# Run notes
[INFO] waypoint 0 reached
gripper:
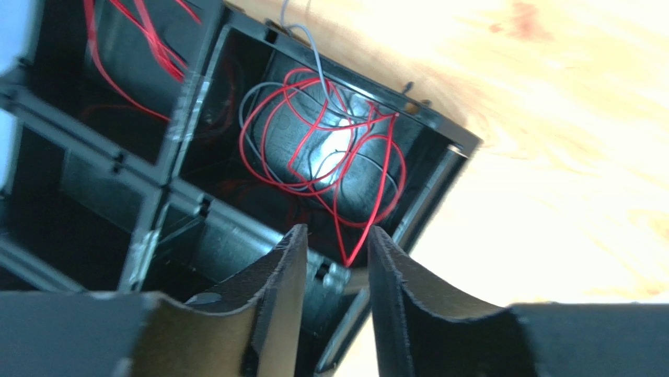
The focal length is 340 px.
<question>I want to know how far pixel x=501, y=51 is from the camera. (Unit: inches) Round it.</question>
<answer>Looking through the camera, pixel x=501, y=51 is about 10 inches away.</answer>
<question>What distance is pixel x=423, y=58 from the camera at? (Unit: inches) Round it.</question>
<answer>Along the camera's viewing axis, pixel x=423, y=58 is 10 inches out.</answer>
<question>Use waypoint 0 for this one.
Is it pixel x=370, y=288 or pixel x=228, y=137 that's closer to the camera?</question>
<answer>In the comparison between pixel x=370, y=288 and pixel x=228, y=137, the closer to the camera is pixel x=370, y=288.</answer>
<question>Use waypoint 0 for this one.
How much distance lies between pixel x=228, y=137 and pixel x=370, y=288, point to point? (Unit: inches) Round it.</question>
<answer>The straight-line distance between pixel x=228, y=137 and pixel x=370, y=288 is 7 inches.</answer>
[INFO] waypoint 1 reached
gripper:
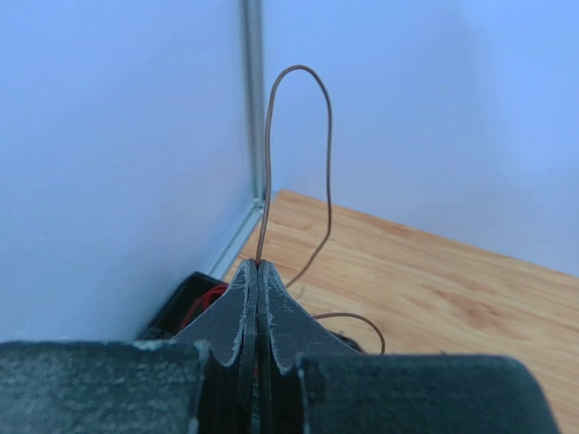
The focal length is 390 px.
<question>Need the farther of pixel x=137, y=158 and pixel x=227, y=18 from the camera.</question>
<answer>Comparing pixel x=227, y=18 and pixel x=137, y=158, the more distant object is pixel x=227, y=18.</answer>
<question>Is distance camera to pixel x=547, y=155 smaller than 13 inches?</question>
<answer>No</answer>
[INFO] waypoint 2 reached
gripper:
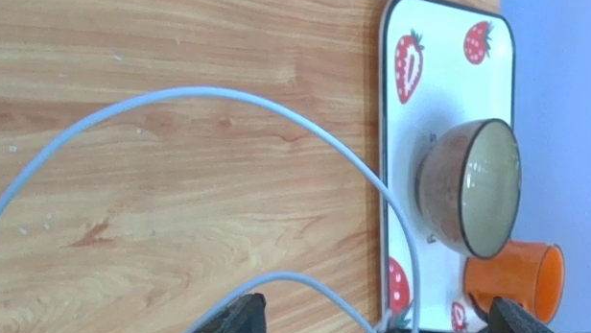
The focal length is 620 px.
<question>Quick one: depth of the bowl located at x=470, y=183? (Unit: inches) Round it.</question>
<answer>The estimated depth of the bowl located at x=470, y=183 from the camera is 21 inches.</answer>
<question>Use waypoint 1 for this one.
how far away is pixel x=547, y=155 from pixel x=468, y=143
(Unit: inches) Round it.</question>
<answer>Pixel x=468, y=143 and pixel x=547, y=155 sit about 4 inches from each other.</answer>
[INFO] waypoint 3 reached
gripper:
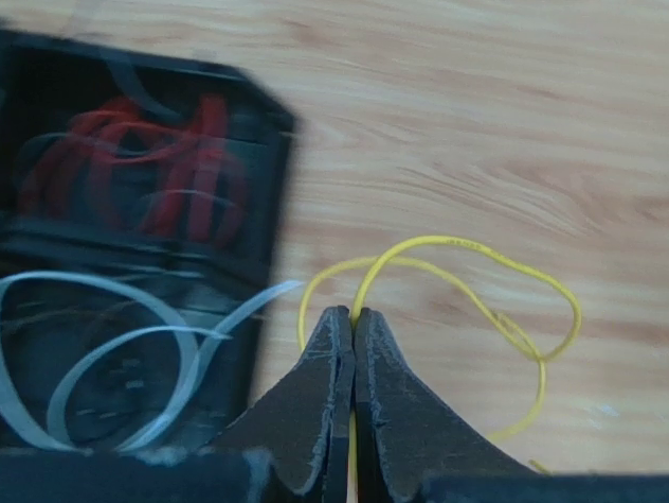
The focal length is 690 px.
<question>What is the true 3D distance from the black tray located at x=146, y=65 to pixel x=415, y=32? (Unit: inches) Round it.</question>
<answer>Taking depth into account, the black tray located at x=146, y=65 and pixel x=415, y=32 are 8 inches apart.</answer>
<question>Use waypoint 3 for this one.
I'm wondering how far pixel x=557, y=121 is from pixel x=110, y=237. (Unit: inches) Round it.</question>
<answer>A string stretched from pixel x=110, y=237 to pixel x=557, y=121 would measure 13 inches.</answer>
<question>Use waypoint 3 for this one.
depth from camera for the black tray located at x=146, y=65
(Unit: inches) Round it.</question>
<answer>The camera sees the black tray located at x=146, y=65 at a depth of 16 inches.</answer>
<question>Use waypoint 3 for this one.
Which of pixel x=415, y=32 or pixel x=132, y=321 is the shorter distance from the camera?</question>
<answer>Comparing how far pixel x=415, y=32 and pixel x=132, y=321 are from the camera, the nearer is pixel x=132, y=321.</answer>
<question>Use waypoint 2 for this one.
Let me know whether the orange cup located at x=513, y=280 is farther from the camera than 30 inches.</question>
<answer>No</answer>
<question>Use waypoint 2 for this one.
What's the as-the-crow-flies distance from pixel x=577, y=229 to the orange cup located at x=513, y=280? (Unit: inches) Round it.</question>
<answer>The 3D distance between pixel x=577, y=229 and the orange cup located at x=513, y=280 comes to 5 inches.</answer>
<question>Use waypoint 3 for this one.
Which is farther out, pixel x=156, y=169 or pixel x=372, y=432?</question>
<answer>Of pixel x=156, y=169 and pixel x=372, y=432, the more distant from the viewpoint is pixel x=156, y=169.</answer>
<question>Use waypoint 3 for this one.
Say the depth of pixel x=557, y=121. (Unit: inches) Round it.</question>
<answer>The depth of pixel x=557, y=121 is 20 inches.</answer>
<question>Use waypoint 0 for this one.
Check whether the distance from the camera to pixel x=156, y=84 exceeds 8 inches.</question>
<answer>Yes</answer>
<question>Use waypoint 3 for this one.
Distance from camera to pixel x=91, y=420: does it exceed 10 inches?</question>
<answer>Yes</answer>
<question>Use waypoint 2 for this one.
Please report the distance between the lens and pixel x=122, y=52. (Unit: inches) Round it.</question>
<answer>Along the camera's viewing axis, pixel x=122, y=52 is 14 inches out.</answer>
